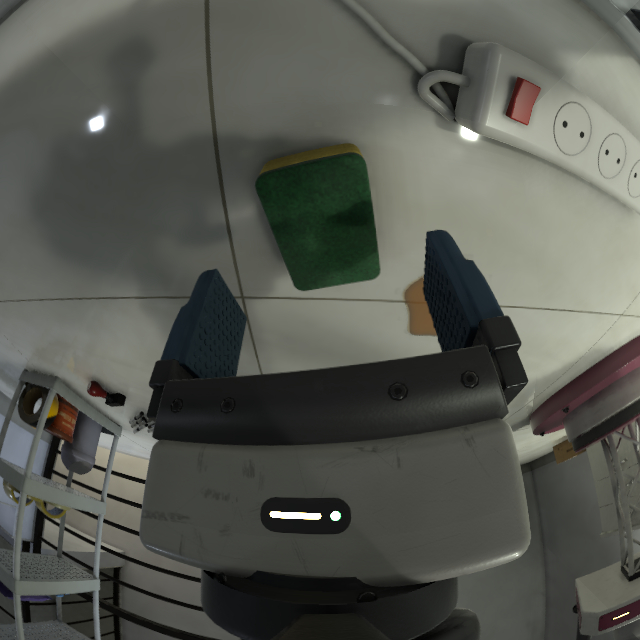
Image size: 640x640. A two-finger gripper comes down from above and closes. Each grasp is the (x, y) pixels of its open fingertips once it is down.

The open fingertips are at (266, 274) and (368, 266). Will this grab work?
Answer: No

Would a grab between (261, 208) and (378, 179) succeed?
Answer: Yes

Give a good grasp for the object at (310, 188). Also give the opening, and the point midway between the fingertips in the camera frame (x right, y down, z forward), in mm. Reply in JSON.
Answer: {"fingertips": [[265, 227], [385, 204]], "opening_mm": 87, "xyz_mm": [3, -74, 185]}

